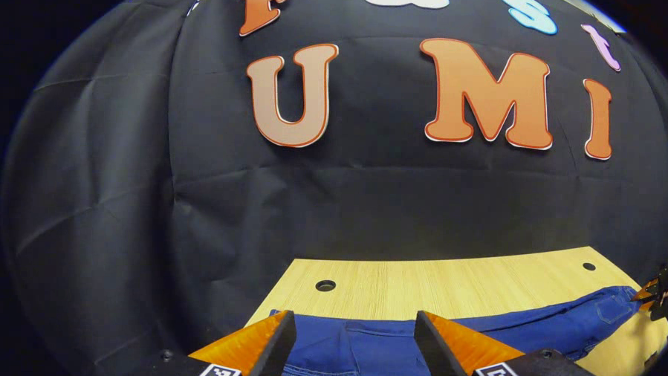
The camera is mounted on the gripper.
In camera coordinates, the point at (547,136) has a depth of 44 centimetres.
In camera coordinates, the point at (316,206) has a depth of 72 centimetres.
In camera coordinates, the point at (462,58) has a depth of 44 centimetres.
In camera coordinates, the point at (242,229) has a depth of 75 centimetres.
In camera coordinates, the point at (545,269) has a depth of 50 centimetres.
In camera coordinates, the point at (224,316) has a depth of 71 centimetres.
